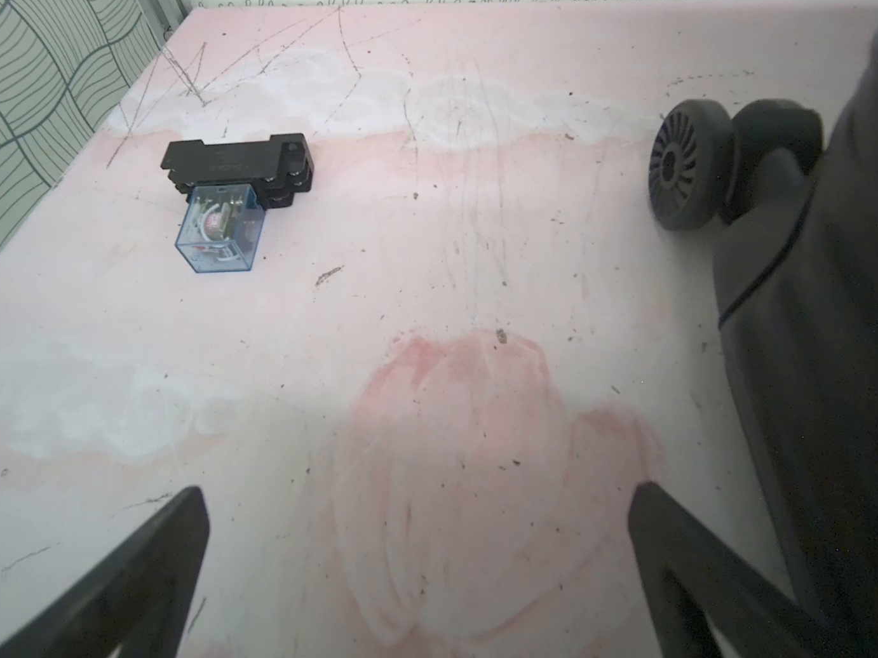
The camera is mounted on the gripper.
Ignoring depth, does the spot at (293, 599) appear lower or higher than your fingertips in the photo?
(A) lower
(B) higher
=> (A) lower
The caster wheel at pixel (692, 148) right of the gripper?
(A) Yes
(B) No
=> (A) Yes
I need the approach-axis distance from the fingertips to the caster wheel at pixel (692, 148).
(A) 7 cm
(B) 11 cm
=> (B) 11 cm
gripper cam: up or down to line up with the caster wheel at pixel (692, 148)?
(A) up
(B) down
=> (A) up
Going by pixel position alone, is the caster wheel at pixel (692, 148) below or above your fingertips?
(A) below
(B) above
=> (B) above
